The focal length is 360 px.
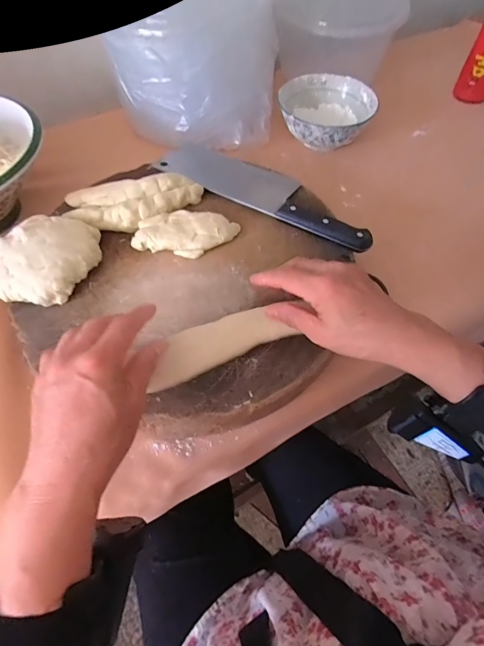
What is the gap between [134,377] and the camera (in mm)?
255

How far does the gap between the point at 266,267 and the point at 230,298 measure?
2.23 inches

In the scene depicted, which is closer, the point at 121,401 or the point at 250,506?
the point at 121,401

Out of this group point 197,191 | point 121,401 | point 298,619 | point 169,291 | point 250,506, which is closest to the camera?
point 121,401

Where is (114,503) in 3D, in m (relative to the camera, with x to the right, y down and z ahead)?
(-0.106, 0.151, 0.313)

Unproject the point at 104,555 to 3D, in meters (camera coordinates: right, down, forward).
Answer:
(-0.092, 0.157, 0.253)

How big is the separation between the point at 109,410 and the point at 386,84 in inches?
33.80

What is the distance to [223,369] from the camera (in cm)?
32.8

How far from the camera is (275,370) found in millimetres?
326

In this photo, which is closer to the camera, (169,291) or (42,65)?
(169,291)

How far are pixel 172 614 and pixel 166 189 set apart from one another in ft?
1.634

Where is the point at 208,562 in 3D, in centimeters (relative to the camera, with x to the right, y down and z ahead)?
(-3.9, 29.5, 45.0)

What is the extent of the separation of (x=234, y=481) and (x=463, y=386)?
827 mm

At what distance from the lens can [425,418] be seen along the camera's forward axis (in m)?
0.288

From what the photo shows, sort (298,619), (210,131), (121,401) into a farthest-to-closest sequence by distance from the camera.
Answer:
1. (210,131)
2. (298,619)
3. (121,401)

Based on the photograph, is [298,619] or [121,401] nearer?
[121,401]

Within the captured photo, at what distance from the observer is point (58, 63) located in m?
0.589

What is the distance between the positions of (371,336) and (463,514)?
2.945ft

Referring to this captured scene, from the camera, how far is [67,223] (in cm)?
39.2

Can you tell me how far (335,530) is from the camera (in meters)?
0.423

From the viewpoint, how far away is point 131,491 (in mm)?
317

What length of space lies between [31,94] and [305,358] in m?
0.612

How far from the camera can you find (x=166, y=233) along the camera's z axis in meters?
0.393
